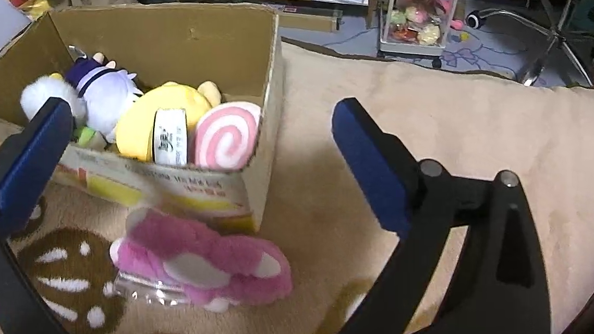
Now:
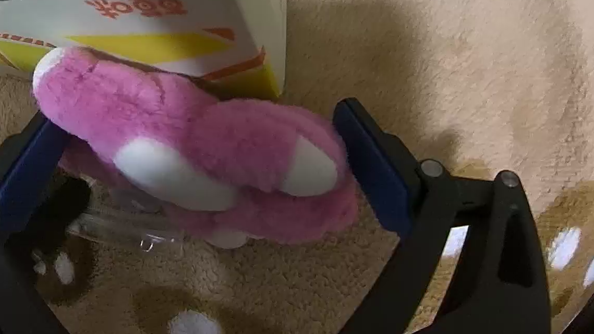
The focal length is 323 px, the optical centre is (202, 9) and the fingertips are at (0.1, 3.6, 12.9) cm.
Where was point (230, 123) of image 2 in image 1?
[230, 246]
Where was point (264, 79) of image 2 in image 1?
[250, 222]
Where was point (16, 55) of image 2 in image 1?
[97, 184]
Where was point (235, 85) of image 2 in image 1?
[231, 227]
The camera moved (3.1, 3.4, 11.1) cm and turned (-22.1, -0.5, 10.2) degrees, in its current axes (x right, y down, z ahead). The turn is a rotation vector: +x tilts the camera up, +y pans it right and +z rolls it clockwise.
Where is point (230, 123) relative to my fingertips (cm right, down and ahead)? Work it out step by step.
In image 1: (230, 246)
Lens distortion: too large to triangulate
Depth ~ 8.5 cm
Right of the camera = (x - centre x) * depth / focal length = (230 - 202) * 8.5 / 323 = 0.7 cm
Down from the camera = (y - centre y) * depth / focal length = (123 - 9) * 8.5 / 323 = 3.0 cm
Offset = (right, down, depth) - fingertips = (0.7, 3.0, 8.5) - (0.1, 3.6, 12.9) = (0.6, -0.6, -4.4) cm
Would closing now pinch that exact spot? maybe
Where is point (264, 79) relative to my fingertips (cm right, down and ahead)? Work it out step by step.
In image 1: (250, 222)
Lens distortion: too large to triangulate
Depth ~ 11.2 cm
Right of the camera = (x - centre x) * depth / focal length = (264 - 202) * 11.2 / 323 = 2.1 cm
Down from the camera = (y - centre y) * depth / focal length = (79 - 9) * 11.2 / 323 = 2.4 cm
Offset = (right, down, depth) - fingertips = (2.1, 2.4, 11.2) - (0.1, 3.6, 12.9) = (2.0, -1.2, -1.7) cm
Would closing now pinch that exact spot? maybe
